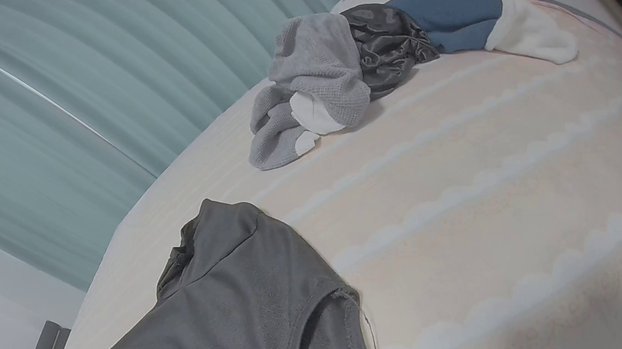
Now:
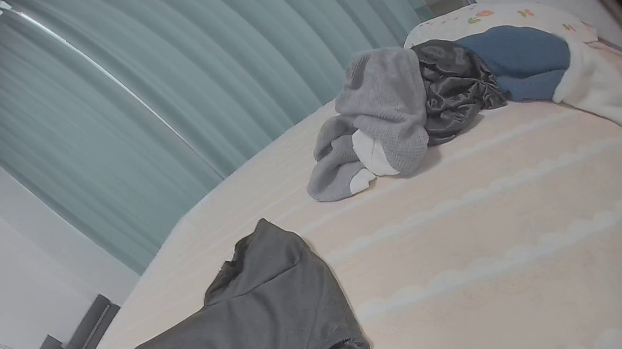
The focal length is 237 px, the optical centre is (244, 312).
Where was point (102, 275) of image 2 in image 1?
[46, 299]
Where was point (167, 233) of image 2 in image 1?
[106, 243]
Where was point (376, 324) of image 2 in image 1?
[359, 272]
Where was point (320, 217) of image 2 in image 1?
[268, 184]
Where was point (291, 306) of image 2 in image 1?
[257, 276]
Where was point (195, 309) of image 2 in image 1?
[149, 307]
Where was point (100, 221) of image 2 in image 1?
[35, 243]
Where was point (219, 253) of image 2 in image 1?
[165, 246]
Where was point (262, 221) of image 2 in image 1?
[206, 201]
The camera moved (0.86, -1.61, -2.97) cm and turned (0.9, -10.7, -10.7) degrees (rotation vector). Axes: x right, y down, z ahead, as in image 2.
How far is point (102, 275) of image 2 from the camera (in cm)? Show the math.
Match in image 1: (46, 299)
Lens distortion: too large to triangulate
Estimated depth ≈ 224.9 cm
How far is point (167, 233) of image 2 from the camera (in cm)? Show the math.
Match in image 1: (106, 243)
Lens distortion: too large to triangulate
Estimated depth ≈ 202.9 cm
